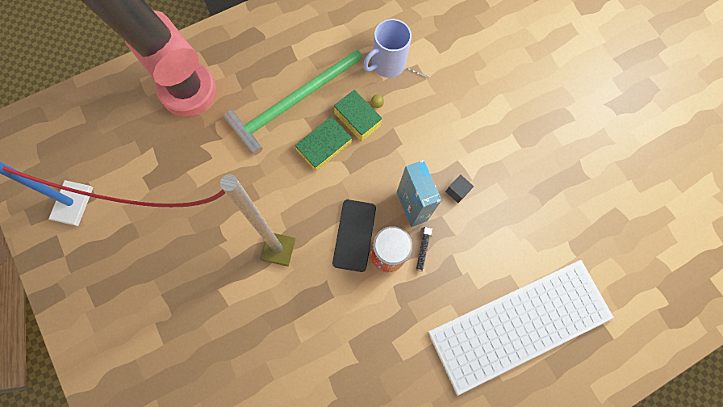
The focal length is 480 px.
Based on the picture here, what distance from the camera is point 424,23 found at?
116.5cm

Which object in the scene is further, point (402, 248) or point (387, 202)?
point (387, 202)

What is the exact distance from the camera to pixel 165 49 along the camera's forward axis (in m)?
0.879

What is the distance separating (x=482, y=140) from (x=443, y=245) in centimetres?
26.0

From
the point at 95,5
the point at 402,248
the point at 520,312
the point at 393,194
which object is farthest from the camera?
the point at 393,194

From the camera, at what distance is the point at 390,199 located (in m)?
1.042

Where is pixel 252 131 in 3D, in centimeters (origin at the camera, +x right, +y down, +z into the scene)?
(-23.8, -15.8, 105.6)

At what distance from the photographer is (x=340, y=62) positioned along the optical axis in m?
1.100

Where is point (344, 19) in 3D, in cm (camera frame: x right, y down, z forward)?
(-4.2, -44.3, 116.0)

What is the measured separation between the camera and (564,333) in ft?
3.150

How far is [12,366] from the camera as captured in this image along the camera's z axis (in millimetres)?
1767

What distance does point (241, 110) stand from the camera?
42.80 inches

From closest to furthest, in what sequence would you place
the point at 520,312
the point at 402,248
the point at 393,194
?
1. the point at 402,248
2. the point at 520,312
3. the point at 393,194

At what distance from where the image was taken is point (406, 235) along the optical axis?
909 mm

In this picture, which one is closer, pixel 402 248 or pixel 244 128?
pixel 402 248

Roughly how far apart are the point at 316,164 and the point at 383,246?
24.9 centimetres

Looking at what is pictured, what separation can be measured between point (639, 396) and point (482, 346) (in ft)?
1.066

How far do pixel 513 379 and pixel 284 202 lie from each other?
1.930ft

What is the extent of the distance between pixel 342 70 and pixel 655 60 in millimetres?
755

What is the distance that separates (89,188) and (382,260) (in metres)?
0.637

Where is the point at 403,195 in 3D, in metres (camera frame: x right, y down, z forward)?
(0.087, -0.017, 0.985)

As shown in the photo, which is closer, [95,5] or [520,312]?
[95,5]

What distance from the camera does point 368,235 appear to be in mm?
1010
